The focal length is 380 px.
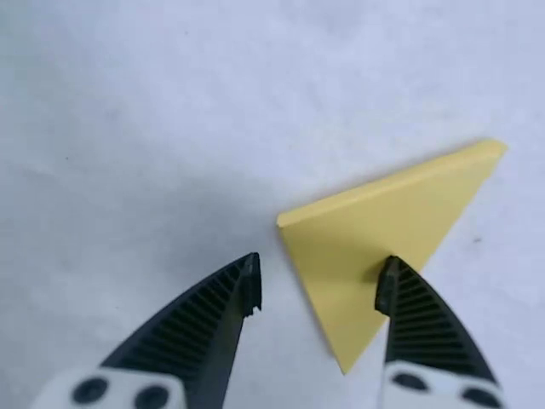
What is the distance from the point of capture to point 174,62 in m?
0.110

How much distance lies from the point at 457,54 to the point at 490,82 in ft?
0.046

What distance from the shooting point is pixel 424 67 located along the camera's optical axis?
112 millimetres

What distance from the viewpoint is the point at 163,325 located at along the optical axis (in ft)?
0.306

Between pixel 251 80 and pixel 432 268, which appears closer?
pixel 251 80

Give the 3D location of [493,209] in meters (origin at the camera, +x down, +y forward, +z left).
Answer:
(0.002, 0.136, -0.075)

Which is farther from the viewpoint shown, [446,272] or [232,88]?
[446,272]

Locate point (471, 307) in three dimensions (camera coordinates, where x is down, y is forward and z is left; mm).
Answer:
(42, 159, -78)

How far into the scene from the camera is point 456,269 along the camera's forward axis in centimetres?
14.9

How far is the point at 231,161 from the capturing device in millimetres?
126

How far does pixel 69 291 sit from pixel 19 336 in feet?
0.124

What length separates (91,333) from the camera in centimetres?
16.5

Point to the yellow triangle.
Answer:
(387, 218)

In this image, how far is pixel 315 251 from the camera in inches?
5.33

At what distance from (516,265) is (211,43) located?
0.445ft

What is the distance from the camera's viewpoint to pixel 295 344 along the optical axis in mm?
169

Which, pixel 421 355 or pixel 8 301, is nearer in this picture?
pixel 421 355
